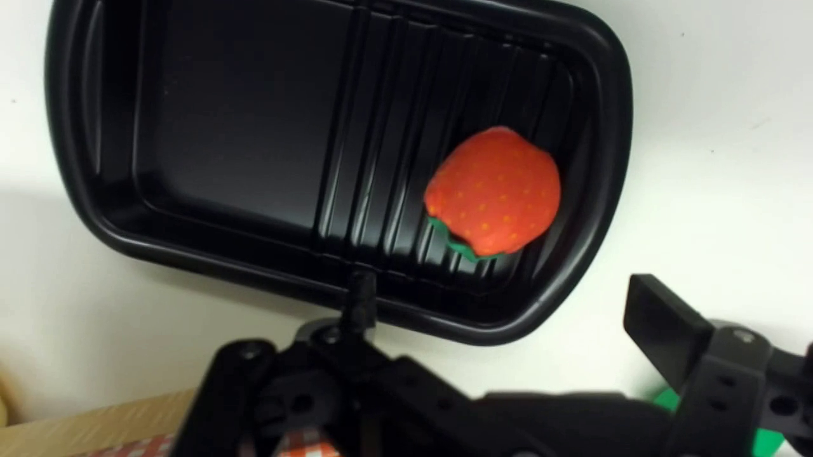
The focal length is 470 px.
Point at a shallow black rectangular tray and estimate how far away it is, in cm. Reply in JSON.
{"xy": [261, 119], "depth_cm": 23.1}
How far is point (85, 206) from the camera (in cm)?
22.2
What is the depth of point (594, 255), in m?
0.20
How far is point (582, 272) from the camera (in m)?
0.20
